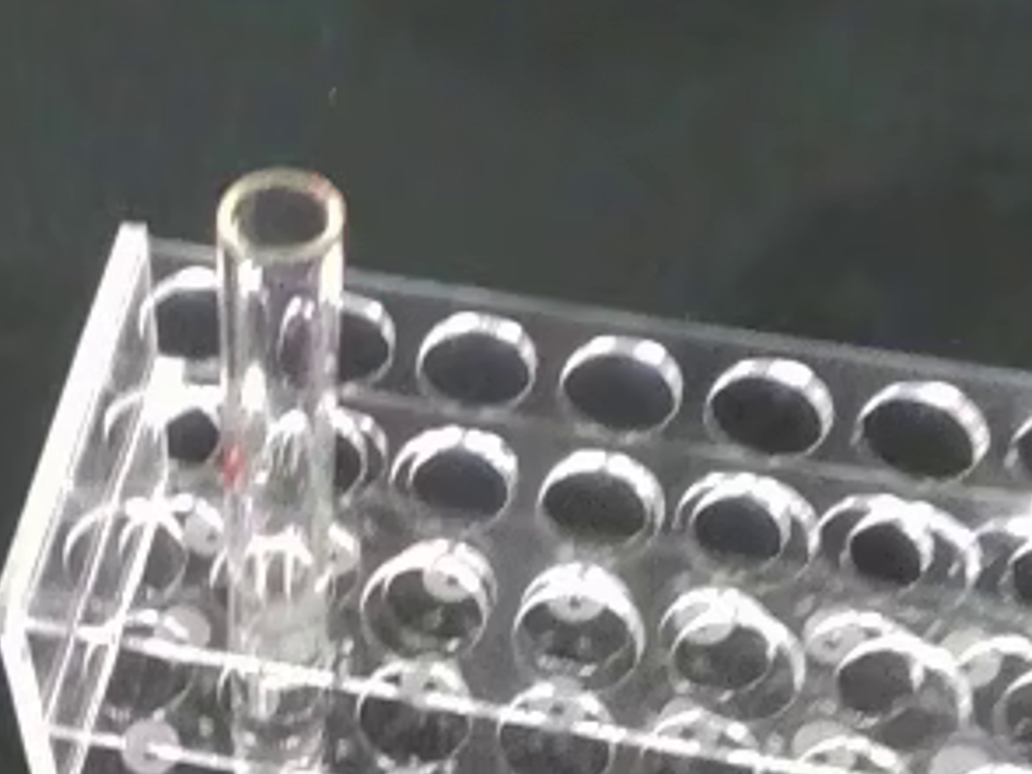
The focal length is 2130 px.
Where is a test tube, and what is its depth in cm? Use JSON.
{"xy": [285, 222], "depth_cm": 27.9}
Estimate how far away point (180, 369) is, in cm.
36.5
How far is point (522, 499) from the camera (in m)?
0.356
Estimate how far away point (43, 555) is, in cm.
33.4
